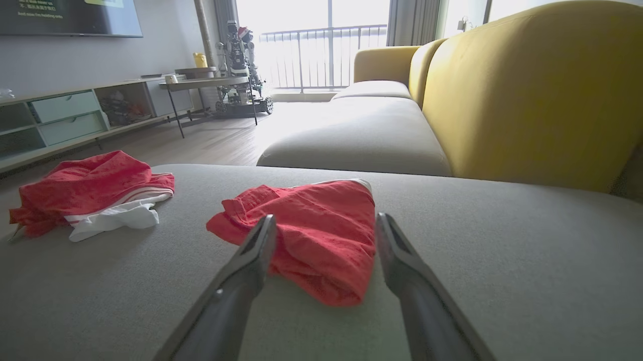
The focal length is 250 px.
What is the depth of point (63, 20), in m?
1.80
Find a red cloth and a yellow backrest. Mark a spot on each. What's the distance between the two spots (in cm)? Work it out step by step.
Red cloth: pixel (324, 212), depth ≈ 28.4 cm
Yellow backrest: pixel (532, 109), depth ≈ 48.5 cm
Offset across the image ≈ 45.0 cm
Depth offset = 48.5 − 28.4 = 20.1 cm
Distance = √(offset across the image² + depth offset²) = √(45.0² + 20.1²) = 49.3 cm
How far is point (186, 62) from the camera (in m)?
3.13
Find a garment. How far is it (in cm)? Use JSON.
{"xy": [97, 194], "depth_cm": 39.1}
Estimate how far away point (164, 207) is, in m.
0.40
